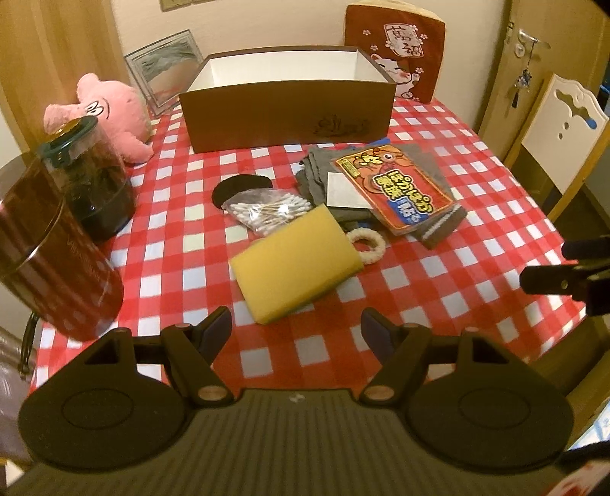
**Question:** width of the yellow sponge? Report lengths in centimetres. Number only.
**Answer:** 7.3

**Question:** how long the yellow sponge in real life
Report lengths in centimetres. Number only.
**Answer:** 10.9

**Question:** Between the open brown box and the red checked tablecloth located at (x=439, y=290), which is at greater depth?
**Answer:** open brown box

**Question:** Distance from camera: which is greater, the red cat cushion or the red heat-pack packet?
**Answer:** red cat cushion

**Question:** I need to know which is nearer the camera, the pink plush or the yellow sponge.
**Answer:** yellow sponge

